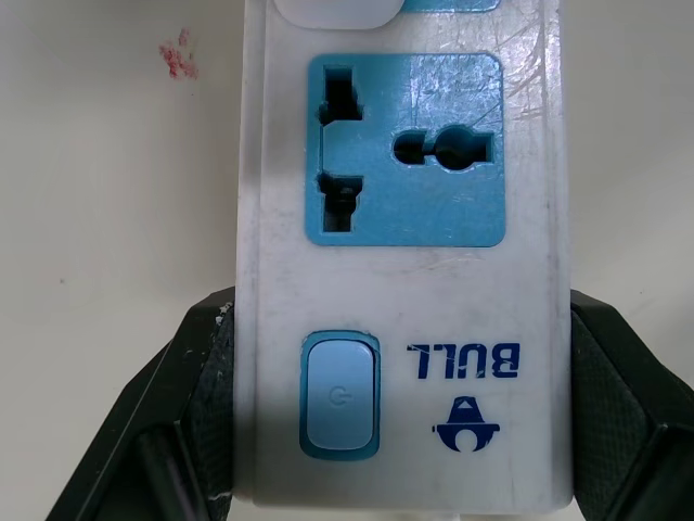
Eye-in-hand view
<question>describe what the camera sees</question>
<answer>A black two-fingered gripper is positioned on either side of a scuffed white and blue BULL power strip on a pale surface, with a small red smudge off to one side.</answer>
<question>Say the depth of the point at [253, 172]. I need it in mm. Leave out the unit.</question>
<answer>76</answer>
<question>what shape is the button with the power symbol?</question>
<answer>rounded rectangle</answer>
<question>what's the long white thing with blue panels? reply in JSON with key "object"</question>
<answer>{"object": "power strip"}</answer>
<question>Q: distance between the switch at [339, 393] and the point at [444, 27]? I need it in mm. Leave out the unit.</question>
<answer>67</answer>
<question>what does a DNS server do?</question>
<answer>translates domain names to IP addresses</answer>
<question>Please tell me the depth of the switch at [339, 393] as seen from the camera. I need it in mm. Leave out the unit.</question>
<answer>73</answer>
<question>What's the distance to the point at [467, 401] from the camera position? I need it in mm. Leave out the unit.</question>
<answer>72</answer>
